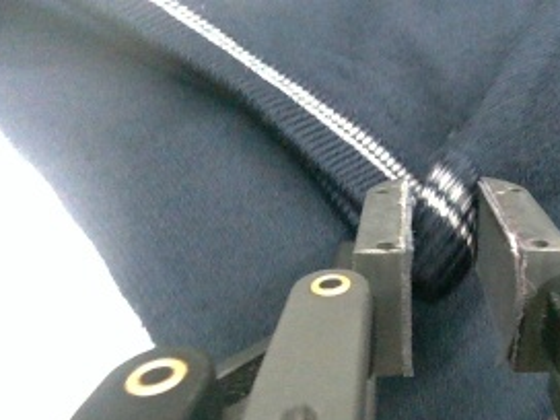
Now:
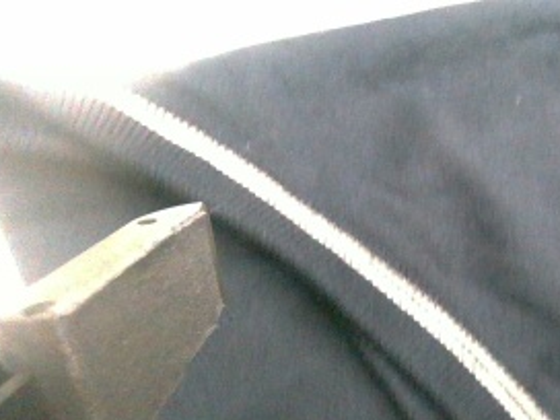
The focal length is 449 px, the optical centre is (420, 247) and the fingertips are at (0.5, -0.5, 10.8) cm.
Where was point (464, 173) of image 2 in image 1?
[417, 47]
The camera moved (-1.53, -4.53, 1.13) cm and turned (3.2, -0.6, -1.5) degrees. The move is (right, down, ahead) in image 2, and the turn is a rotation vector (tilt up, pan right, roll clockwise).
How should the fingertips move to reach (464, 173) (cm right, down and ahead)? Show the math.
Same point in image 1: (417, 47)
Lens distortion: small
Without the rotation = (417, 47) rotated by (-3.2, 0.6, 1.5) degrees = (427, 76)
Disparity in y = 76 - 173 = -97 px
Pixels from centre = 76 - 247 = -171 px
Depth = (focal length * move down - pixels from centre * move ahead) / disparity = (449 * (-4.53) - (-171) * 1.13) / (-97) = (-2033.97 - (-193.23)) / (-97) = -1840.74 / (-97) = 19.0 cm
Right of the camera = (x - centre x) * depth / focal length = (464 - 420) * 19.0 / 449 = 1.9 cm
Down from the camera = (y - centre y) * depth / focal length = (173 - 247) * 19.0 / 449 = -3.1 cm
Offset = (right, down, depth) - fingertips = (1.9, -3.1, 19.0) - (0.5, -0.5, 10.8) = (1.4, -2.6, 8.2) cm
Would the fingertips close on that exact spot? no
